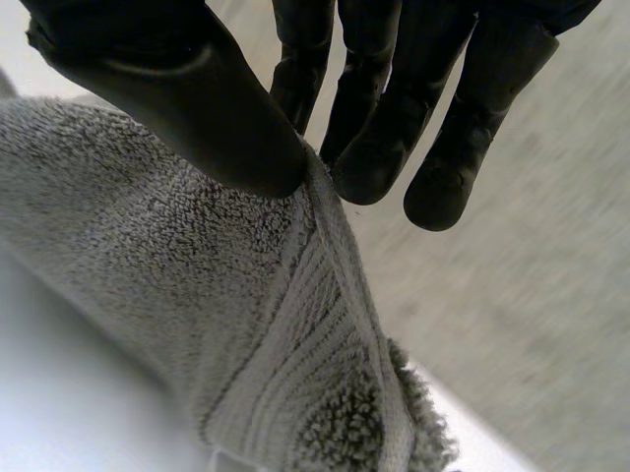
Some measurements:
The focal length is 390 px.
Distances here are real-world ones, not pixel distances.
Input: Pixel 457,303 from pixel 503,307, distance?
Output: Straight line: 6.9 cm.
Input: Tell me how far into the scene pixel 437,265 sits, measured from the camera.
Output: About 64.8 cm.
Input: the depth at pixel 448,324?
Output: I'd estimate 64.5 cm.
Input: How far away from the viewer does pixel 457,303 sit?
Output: Pixel 457,303 sits about 63.5 cm away.
